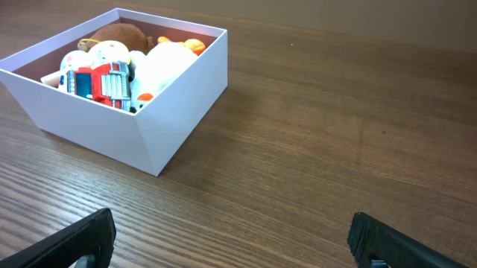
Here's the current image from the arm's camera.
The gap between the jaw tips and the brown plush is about 331 millimetres.
